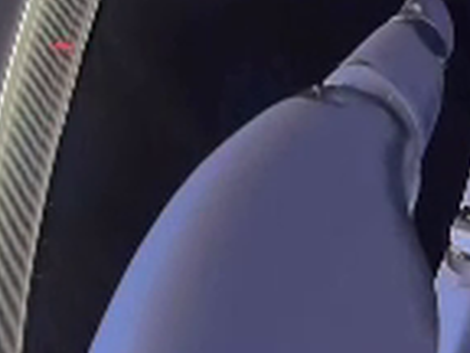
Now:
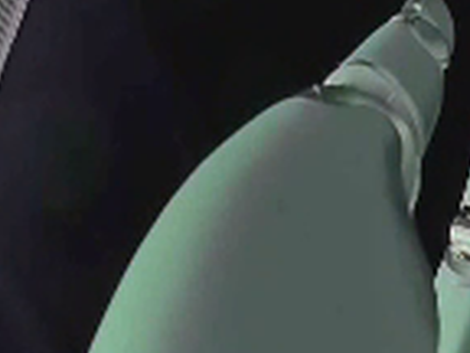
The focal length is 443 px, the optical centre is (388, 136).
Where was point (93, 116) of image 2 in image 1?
[144, 198]
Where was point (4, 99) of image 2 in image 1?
[57, 190]
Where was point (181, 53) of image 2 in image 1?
[224, 125]
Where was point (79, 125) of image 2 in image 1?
[132, 209]
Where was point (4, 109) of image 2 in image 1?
[58, 200]
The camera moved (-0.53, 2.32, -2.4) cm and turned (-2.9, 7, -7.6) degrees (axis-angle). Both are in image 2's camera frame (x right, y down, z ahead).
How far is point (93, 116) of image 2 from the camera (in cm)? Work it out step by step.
Same point in image 1: (144, 198)
Lens distortion: too large to triangulate
Depth ≈ 89.0 cm
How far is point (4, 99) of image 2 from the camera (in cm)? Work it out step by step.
Same point in image 1: (57, 190)
Lens distortion: too large to triangulate
Depth ≈ 105.3 cm
